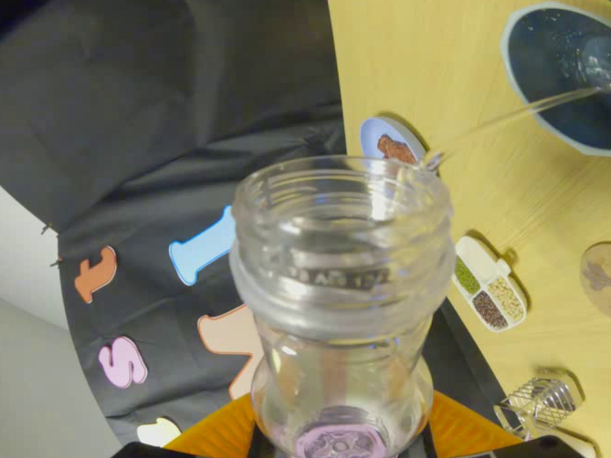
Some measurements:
- Could you estimate how far the spot at x=551, y=350 is from the camera? Reply in plain English.
- Its depth is about 25.2 cm.
- How far away from the viewer does the spot at x=295, y=452 sit? Reply in plain English.
- Somewhere near 7.9 cm.
- The spot at x=282, y=438: less than 3 cm from camera?
- No
